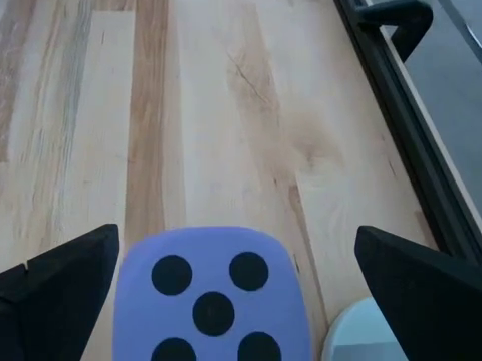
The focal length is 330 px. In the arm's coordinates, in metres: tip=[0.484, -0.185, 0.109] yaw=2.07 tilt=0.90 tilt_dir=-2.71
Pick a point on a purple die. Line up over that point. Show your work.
Purple die: at (209, 306)
Spot straight below the gripper: (226, 268)
Offset right in the picture ≈ -0.008 m
Offset up in the picture ≈ -0.016 m
Picture right, in the arm's axes = (cos(yaw), sin(yaw)) = (cos(2.07), sin(2.07)) = (-0.479, 0.878)
Picture up, in the arm's axes = (-sin(yaw), cos(yaw)) = (-0.878, -0.479)
Move = offset right × picture right + offset up × picture up = -0.008 × (-0.479, 0.878) + (-0.016) × (-0.878, -0.479) = (0.018, 0.001) m
Target = tip + move = (0.484, -0.185) + (0.018, 0.001) = (0.502, -0.184) m
Length of the move = √(0.018² + 0.001²) = 0.018 m
Lined up to begin with (within 0.02 m)? 0.018 < 0.02, so yes
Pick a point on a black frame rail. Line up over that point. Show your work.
Black frame rail: at (363, 33)
Spot straight below the gripper: (226, 268)
Offset right in the picture ≈ 0.153 m
Offset up in the picture ≈ 0.258 m
Picture right, in the arm's axes = (cos(yaw), sin(yaw)) = (cos(2.07), sin(2.07)) = (-0.479, 0.878)
Picture up, in the arm's axes = (-sin(yaw), cos(yaw)) = (-0.878, -0.479)
Move = offset right × picture right + offset up × picture up = 0.153 × (-0.479, 0.878) + 0.258 × (-0.878, -0.479) = (-0.300, 0.011) m
Target = tip + move = (0.484, -0.185) + (-0.300, 0.011) = (0.184, -0.174) m
Length of the move = √((-0.300)² + 0.011²) = 0.300 m
Lined up to begin with (within 0.02 m)? 0.300 ≥ 0.02, so no
